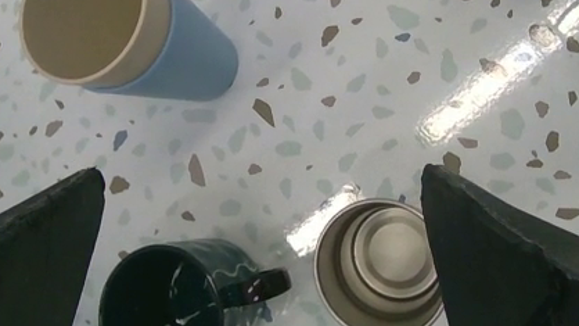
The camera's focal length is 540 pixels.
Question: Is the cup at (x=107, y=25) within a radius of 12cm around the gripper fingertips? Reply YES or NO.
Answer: NO

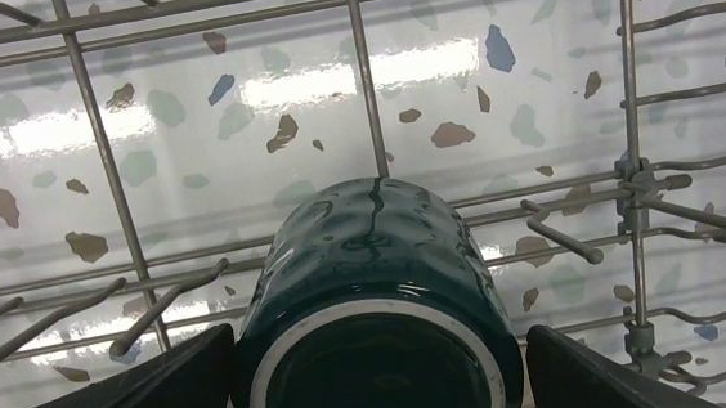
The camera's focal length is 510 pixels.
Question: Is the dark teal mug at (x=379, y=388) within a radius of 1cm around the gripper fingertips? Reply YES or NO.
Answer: NO

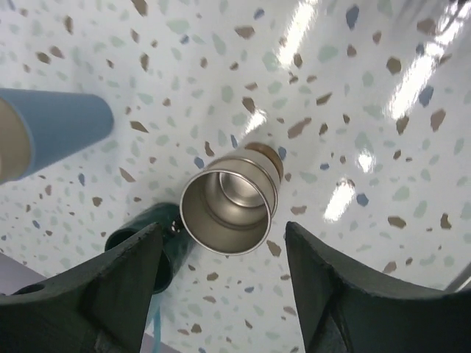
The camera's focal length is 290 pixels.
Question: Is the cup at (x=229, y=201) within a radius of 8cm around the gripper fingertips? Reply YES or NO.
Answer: NO

